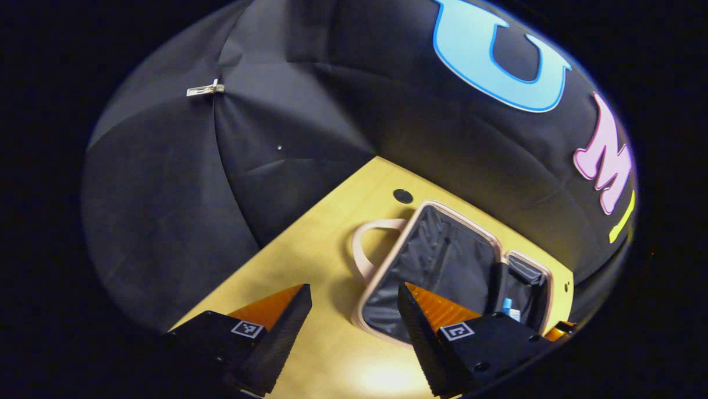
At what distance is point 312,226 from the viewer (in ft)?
1.138

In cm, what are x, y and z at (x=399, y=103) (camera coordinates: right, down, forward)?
(9.7, -23.6, 34.5)

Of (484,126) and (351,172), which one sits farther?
(351,172)

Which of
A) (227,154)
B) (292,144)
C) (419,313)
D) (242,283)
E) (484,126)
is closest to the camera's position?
(419,313)

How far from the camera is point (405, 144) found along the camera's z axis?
1.416ft

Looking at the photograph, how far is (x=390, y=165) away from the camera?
52.7cm

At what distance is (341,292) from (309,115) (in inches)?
17.53

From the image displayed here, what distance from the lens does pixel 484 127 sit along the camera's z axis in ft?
0.924

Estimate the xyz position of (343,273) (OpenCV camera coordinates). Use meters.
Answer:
(-0.018, 0.140, 0.288)

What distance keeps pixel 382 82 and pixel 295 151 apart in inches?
12.08

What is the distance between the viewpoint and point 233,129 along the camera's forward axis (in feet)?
1.180

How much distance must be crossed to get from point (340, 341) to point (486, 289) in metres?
0.275

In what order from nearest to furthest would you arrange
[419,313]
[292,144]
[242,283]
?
[419,313], [242,283], [292,144]

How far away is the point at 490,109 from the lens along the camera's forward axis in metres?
0.243

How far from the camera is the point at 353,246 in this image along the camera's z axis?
0.291 metres

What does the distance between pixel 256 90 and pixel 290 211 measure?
0.390 meters

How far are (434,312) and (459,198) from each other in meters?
0.478

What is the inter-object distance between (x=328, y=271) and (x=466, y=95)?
17.33 inches

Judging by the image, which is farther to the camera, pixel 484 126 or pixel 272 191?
pixel 272 191

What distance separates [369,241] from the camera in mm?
339

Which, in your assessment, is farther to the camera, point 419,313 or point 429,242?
point 429,242

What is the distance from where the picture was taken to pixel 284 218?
518 millimetres

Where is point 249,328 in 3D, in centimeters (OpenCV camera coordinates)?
(-5.3, 7.3, 6.1)
